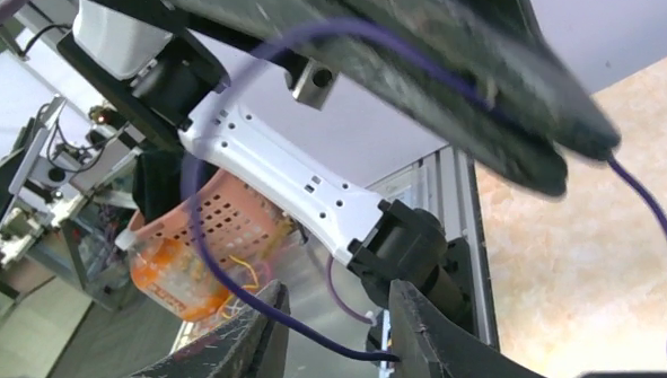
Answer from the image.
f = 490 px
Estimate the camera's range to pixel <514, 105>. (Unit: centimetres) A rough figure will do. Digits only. 7
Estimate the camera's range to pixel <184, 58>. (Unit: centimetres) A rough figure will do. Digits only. 44
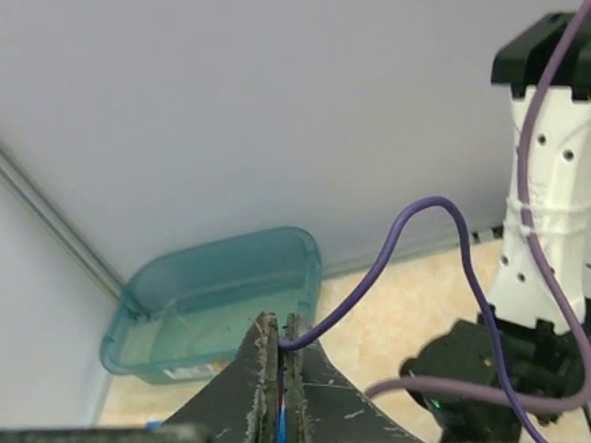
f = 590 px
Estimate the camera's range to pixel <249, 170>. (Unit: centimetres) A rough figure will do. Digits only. 91
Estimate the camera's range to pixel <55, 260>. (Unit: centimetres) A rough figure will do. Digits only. 98
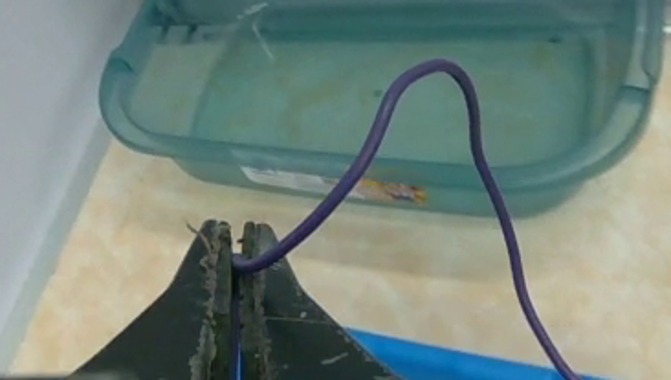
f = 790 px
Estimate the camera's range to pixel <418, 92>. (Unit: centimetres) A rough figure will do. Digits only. 60
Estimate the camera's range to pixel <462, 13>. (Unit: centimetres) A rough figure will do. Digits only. 63
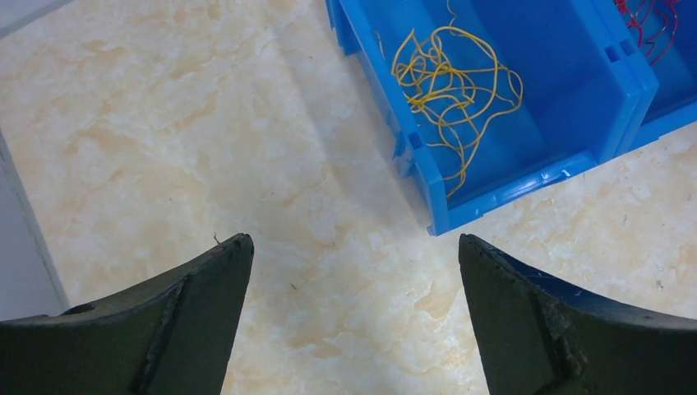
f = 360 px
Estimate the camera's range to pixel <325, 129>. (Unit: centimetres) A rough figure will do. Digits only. 35
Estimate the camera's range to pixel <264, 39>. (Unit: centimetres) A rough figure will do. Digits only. 37
